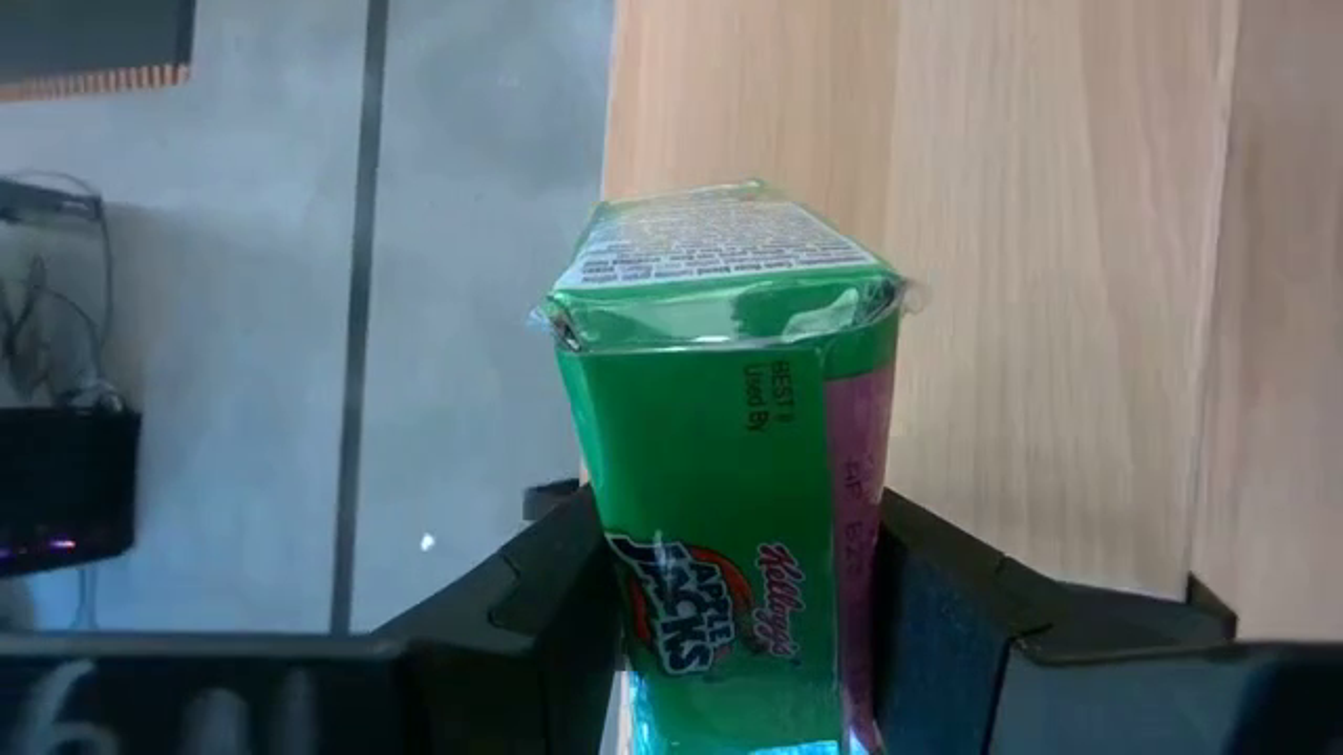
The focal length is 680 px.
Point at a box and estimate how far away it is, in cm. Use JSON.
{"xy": [725, 472], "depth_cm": 7.3}
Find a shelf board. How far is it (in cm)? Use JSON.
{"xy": [1008, 252], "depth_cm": 20.3}
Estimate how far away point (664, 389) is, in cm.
7.0
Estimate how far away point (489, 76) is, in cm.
155.2
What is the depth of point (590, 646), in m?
0.075
